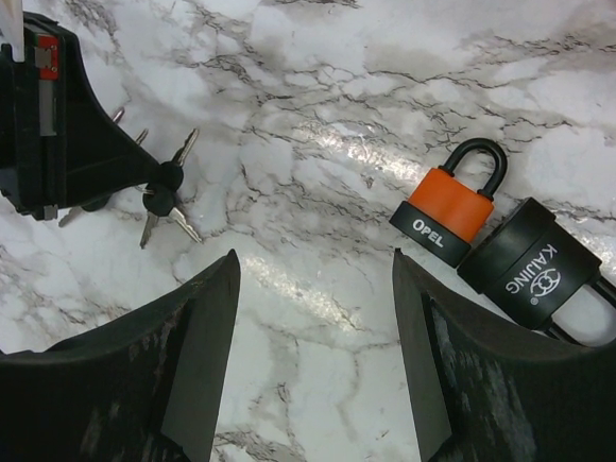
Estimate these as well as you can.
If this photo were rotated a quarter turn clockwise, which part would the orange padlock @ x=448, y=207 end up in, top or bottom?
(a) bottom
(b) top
(a)
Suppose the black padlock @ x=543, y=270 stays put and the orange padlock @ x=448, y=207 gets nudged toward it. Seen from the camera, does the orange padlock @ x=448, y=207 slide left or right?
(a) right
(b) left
(a)
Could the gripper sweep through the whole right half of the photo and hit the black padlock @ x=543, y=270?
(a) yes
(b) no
(a)
